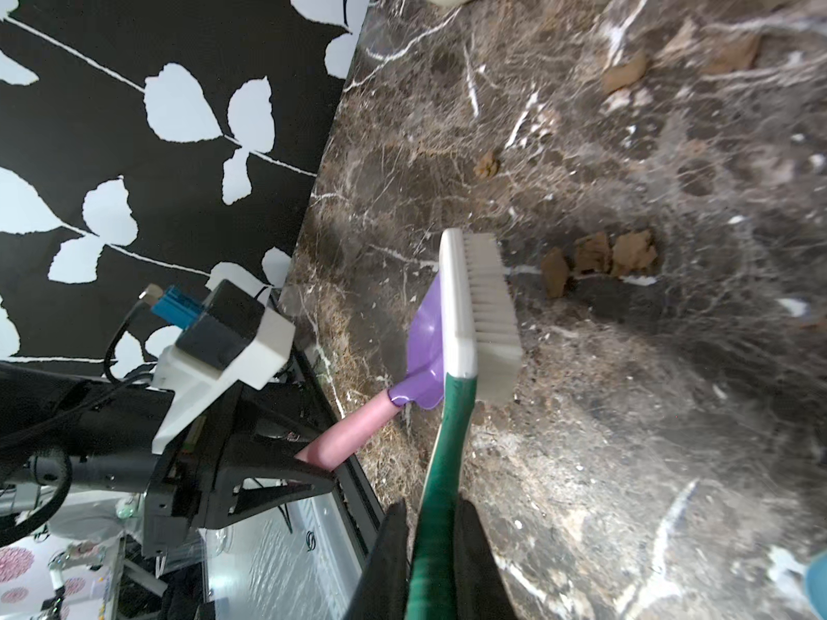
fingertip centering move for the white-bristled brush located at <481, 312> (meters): right 0.02, up 0.03
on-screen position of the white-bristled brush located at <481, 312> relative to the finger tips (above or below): above
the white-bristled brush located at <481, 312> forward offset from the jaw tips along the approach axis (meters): 0.06
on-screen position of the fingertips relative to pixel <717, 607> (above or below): above
